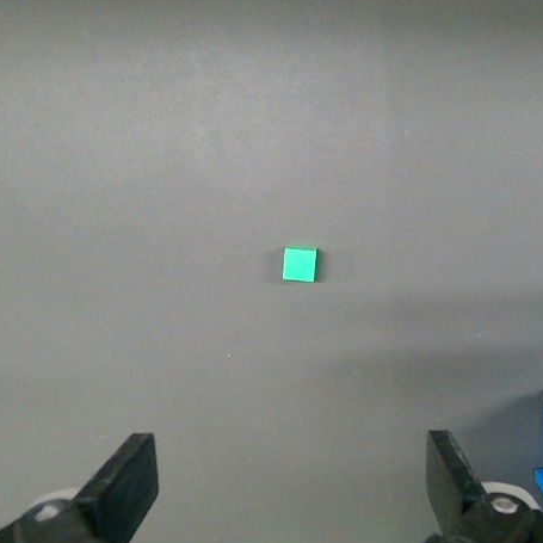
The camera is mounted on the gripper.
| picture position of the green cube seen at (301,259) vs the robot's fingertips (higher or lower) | higher |
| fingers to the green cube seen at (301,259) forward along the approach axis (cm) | 37 |
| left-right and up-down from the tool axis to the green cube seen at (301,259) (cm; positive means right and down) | [-1, -6] |
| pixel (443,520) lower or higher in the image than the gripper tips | lower |
